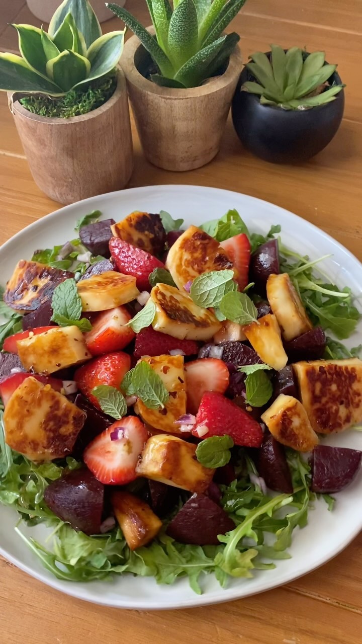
1. The red strawberry at 226,421 length? No need to be exact. Tell me briefly.
Around 4 centimeters, longest side.
2. Do you think the strawberry slice at 116,451 or the black ceramic pot at 284,126 is bigger in real life? Answer in a sentence.
It'd be the black ceramic pot.
3. How far does the red strawberry at 226,421 lie from the point of view of this shot? No need to be exact. Tell me briefly.
Around 45 centimeters.
